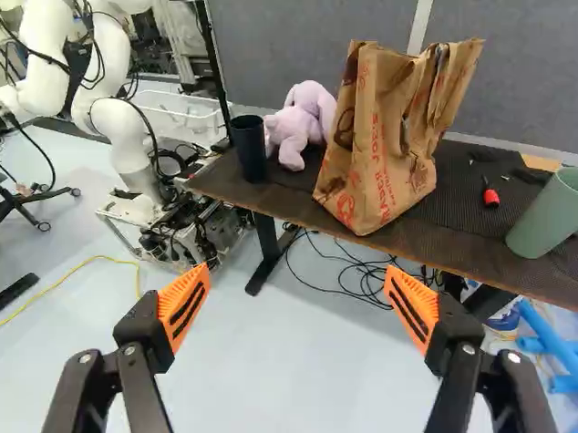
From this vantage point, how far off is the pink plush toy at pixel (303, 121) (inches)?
27 in
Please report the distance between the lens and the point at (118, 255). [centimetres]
132 cm
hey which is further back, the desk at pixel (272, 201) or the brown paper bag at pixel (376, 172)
the desk
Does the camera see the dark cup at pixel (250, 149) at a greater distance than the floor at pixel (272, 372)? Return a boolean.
false
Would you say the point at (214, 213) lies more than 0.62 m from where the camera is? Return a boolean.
true
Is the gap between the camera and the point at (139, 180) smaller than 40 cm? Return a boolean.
false
